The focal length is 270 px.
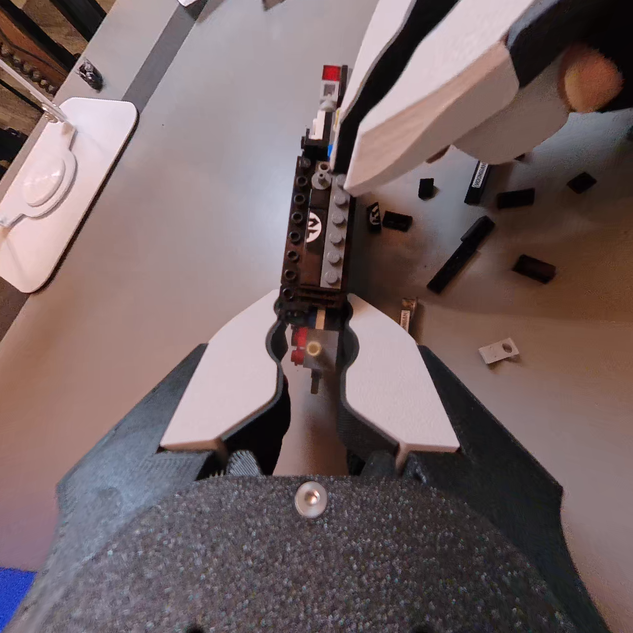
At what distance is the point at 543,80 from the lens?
0.07 metres

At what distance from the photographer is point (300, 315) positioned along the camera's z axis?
0.11m

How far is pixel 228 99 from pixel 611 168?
0.28 metres

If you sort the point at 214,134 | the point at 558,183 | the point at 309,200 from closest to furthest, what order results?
the point at 309,200 → the point at 558,183 → the point at 214,134

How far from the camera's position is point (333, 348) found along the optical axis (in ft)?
0.34

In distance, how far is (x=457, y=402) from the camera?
73mm

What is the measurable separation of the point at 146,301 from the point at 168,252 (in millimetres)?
44

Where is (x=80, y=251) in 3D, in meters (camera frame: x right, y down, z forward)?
(-0.230, -0.063, 0.259)

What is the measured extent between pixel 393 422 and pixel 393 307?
0.311ft

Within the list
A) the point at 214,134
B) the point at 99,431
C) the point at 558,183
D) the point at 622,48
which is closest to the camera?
the point at 622,48

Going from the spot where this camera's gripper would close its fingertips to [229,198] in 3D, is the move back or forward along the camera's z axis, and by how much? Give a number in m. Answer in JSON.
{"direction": "forward", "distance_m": 0.070}

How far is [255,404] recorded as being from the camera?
0.232ft

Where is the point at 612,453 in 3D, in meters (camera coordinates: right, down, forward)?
(0.123, 0.057, 0.110)

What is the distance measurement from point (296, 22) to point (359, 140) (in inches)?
9.85

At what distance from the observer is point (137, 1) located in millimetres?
340

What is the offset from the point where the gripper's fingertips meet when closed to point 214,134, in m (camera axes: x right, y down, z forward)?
(-0.090, -0.153, 0.093)

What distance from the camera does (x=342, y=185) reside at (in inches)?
4.28

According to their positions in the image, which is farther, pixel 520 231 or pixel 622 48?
pixel 520 231

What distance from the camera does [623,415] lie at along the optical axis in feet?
0.37

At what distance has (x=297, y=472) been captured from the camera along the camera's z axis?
0.489 feet

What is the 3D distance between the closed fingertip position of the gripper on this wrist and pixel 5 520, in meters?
0.30

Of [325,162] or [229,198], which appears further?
[229,198]

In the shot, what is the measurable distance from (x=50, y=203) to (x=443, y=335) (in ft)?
1.30

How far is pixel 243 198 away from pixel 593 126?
0.21 metres

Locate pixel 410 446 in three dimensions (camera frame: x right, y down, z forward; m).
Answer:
(0.022, 0.030, 0.062)

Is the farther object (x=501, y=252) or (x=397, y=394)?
(x=501, y=252)

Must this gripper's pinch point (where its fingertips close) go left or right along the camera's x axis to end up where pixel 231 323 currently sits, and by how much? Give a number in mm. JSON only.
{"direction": "left", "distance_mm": 32}
